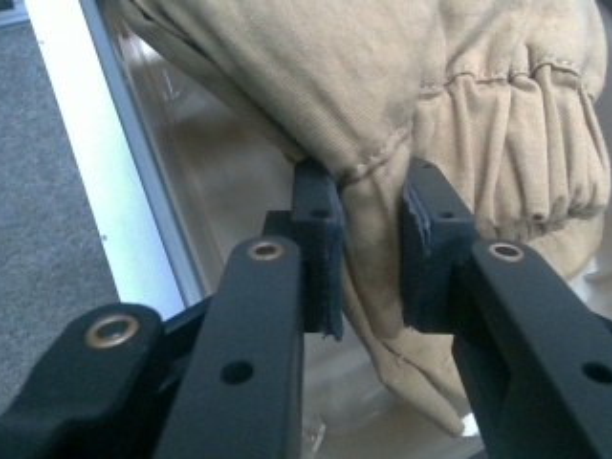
Q: How far from the camera would you say the spot at (590, 291) is?
A: 183 mm
Q: How far is the spot at (486, 18) from where the picture was taken?
A: 122 mm
Q: Camera distance of the spot at (356, 429)?
A: 167 mm
Q: Can you estimate how far the spot at (590, 291) is from the spot at (356, 429)?
A: 124 mm
